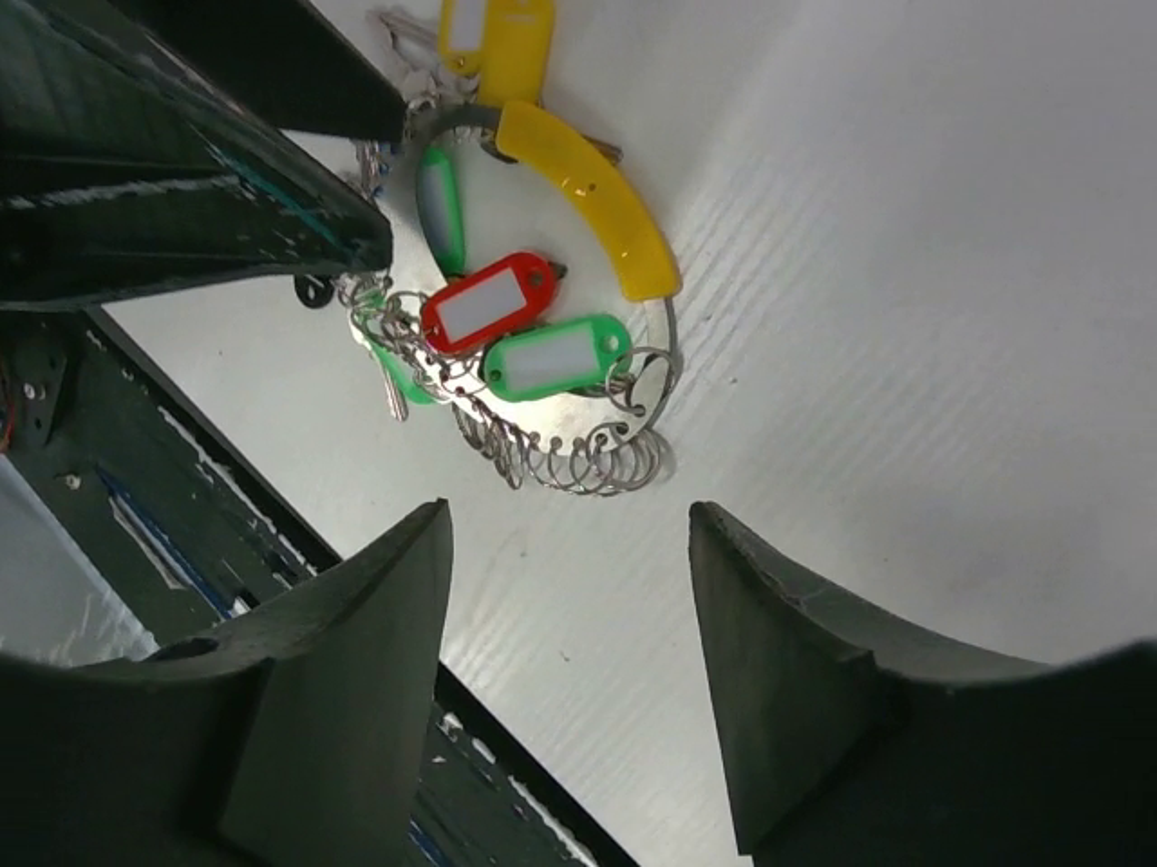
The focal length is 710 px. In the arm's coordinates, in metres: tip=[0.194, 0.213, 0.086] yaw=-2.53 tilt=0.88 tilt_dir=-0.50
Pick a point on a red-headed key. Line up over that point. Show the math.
Red-headed key: pixel (496, 302)
Spot straight below the gripper: (694, 459)
Gap right in the picture ≈ -0.065 m
Gap up in the picture ≈ 0.050 m
Picture right, in the arm's axes = (cos(yaw), sin(yaw)) = (cos(-2.53), sin(-2.53)) = (-0.819, -0.574)
Picture up, in the arm's axes = (-sin(yaw), cos(yaw)) = (0.574, -0.819)
Move = gap right * picture right + gap up * picture up = -0.065 * (-0.819, -0.574) + 0.050 * (0.574, -0.819) = (0.082, -0.004) m
Goal = tip + move = (0.194, 0.213) + (0.082, -0.004) = (0.276, 0.209) m
Length of the move = sqrt(0.082^2 + (-0.004)^2) = 0.082 m
Lined up to begin with (within 0.02 m)? 0.082 >= 0.02, so no
